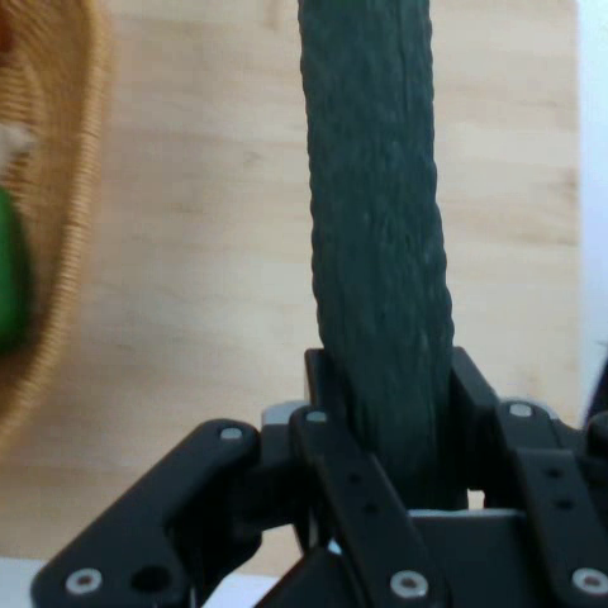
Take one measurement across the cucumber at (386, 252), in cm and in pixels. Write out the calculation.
Actual span ≈ 3.0 cm
Edges: (311, 258), (444, 249)
Apparent span = sqrt((444 - 311)^2 + (258 - 249)^2) = 133 px
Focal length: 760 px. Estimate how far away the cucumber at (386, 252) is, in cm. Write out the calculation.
Distance from the camera = focal length * actual span / apparent span = 760 * 3.0 / 133 = 17.1 cm
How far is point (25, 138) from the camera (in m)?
0.42
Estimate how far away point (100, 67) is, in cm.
36.6
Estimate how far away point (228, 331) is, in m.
0.41
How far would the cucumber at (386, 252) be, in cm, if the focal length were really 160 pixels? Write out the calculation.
Distance from the camera = focal length * actual span / apparent span = 160 * 3.0 / 133 = 3.6 cm
